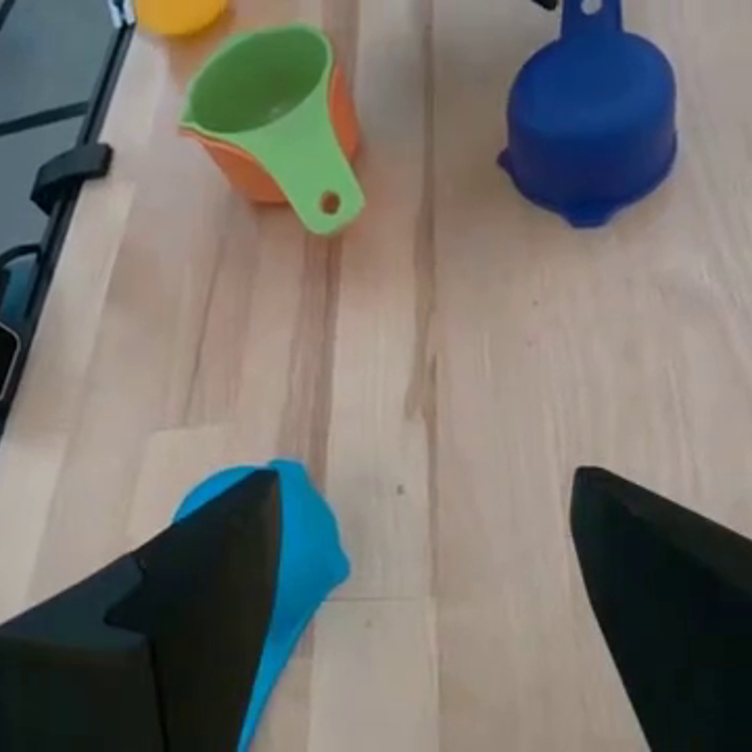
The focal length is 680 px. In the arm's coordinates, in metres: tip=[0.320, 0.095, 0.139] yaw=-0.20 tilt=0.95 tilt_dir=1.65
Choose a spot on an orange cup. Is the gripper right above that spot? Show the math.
Orange cup: at (235, 161)
Spot straight below the gripper: (545, 644)
Error right in the picture: about -0.117 m
Error up in the picture: about 0.228 m
Picture right, in the arm's axes = (cos(yaw), sin(yaw)) = (cos(-0.20), sin(-0.20)) = (0.980, -0.199)
Picture up, in the arm's axes = (-sin(yaw), cos(yaw)) = (0.199, 0.980)
Move = error right * picture right + error up * picture up = -0.117 * (0.980, -0.199) + 0.228 * (0.199, 0.980) = (-0.069, 0.247) m
Target = tip + move = (0.320, 0.095) + (-0.069, 0.247) = (0.251, 0.342) m
Distance to move = sqrt((-0.069)^2 + 0.247^2) = 0.256 m
Lined up (within 0.02 m)? 0.256 >= 0.02, so no
